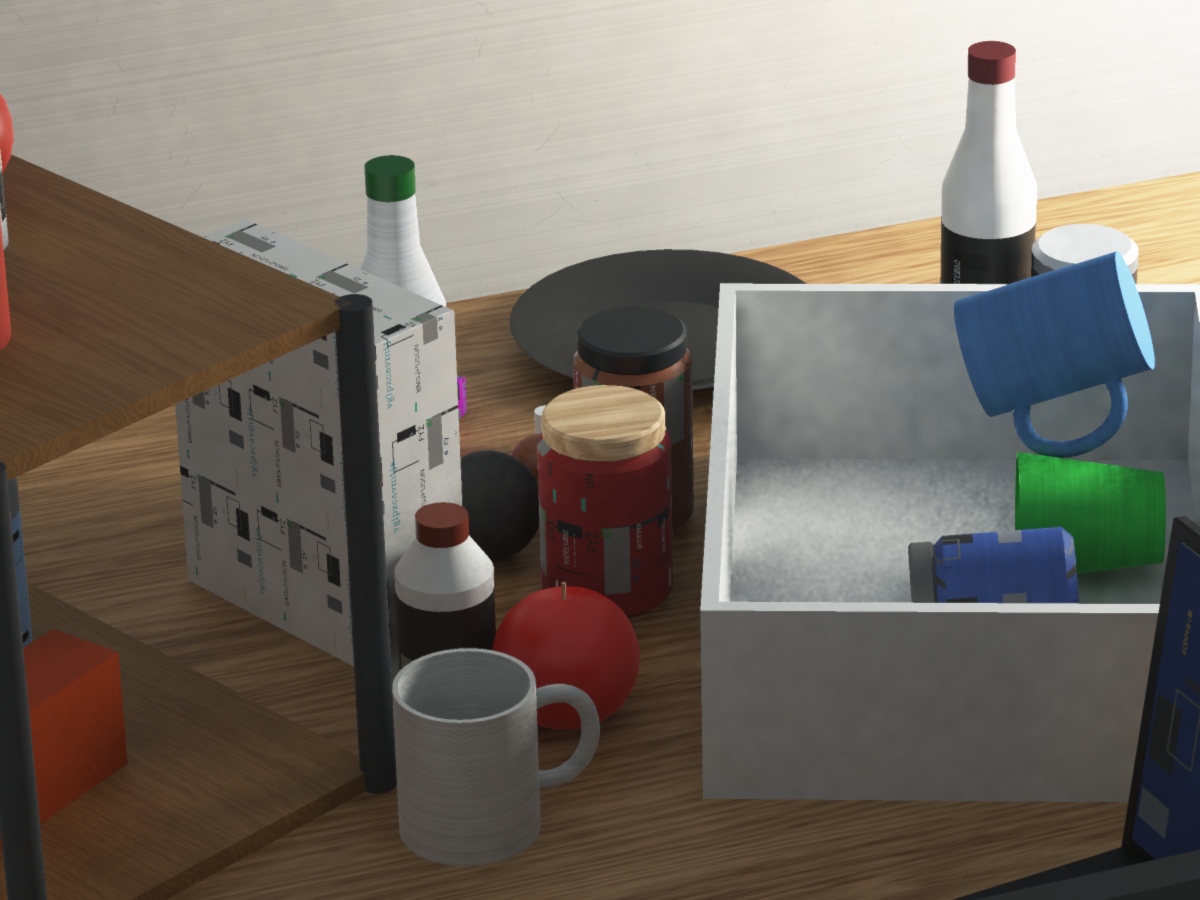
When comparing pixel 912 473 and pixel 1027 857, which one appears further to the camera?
pixel 912 473

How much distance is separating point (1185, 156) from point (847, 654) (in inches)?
40.03

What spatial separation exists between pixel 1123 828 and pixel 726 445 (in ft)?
1.08

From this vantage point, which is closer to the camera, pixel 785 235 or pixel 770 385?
pixel 770 385

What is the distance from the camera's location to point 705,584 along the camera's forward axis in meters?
2.47

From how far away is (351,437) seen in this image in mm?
2408

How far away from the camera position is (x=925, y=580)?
2588 mm

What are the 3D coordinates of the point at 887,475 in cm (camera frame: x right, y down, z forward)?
(17.9, 1.6, 281.8)

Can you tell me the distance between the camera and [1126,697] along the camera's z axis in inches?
96.72

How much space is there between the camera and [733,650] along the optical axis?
2.46 meters

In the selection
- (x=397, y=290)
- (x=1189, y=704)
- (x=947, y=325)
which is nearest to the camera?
(x=1189, y=704)

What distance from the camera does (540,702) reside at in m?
2.45

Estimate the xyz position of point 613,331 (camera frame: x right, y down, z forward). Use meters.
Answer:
(0.008, -0.071, 2.722)

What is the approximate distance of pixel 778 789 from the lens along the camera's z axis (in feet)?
8.19

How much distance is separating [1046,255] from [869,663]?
0.45m

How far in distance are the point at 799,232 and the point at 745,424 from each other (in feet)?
1.56

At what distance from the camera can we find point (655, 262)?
306.0 cm
